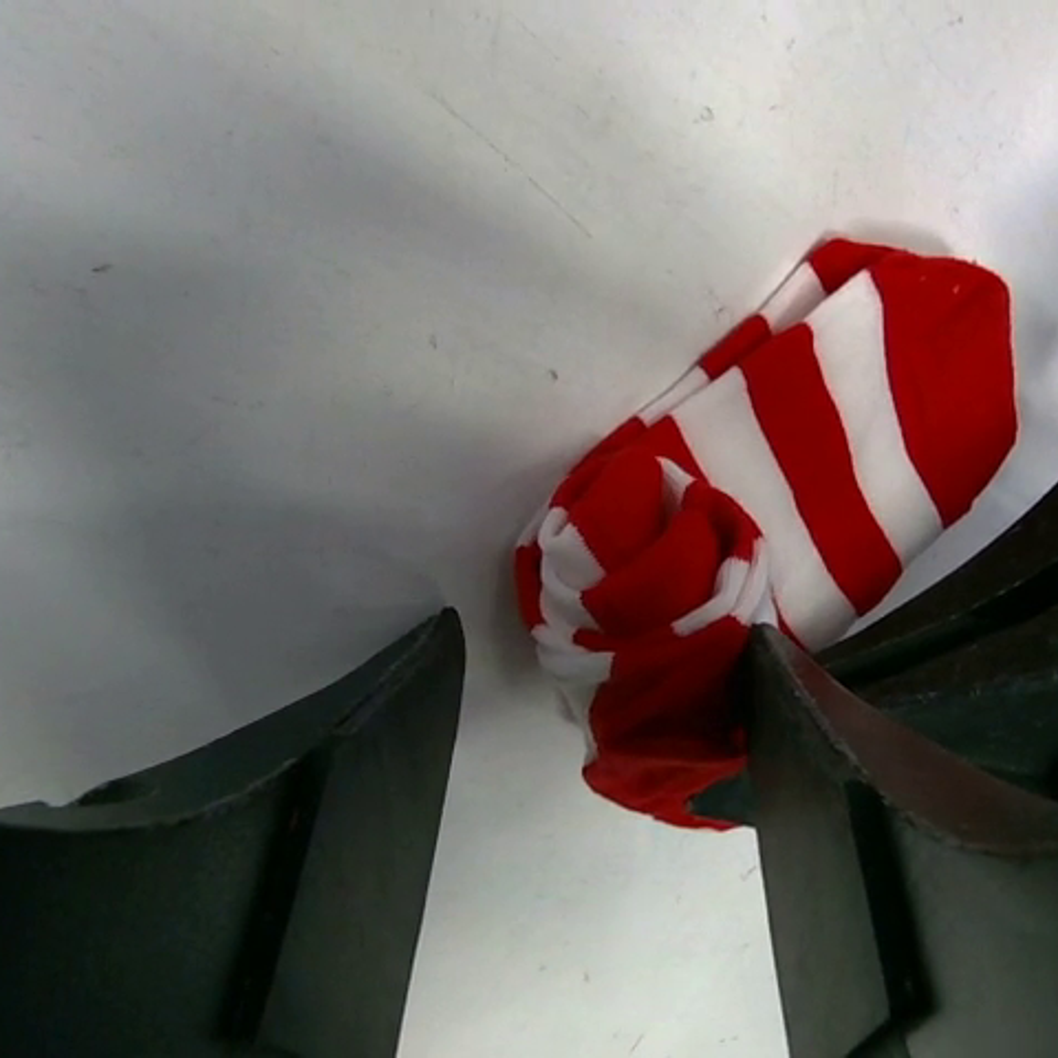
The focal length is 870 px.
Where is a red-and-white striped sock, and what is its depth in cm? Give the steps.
Location: (772, 494)
Edges: (582, 726), (951, 259)
Apparent size = √((951 - 582)² + (726 - 259)²) = 595 px
Real size ≈ 11.9 cm
Distance = focal length × real size / apparent size = 870 × 11.9 / 595 = 17.4 cm
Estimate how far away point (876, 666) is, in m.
0.173
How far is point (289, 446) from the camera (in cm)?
12.2
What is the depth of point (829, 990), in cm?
8.2
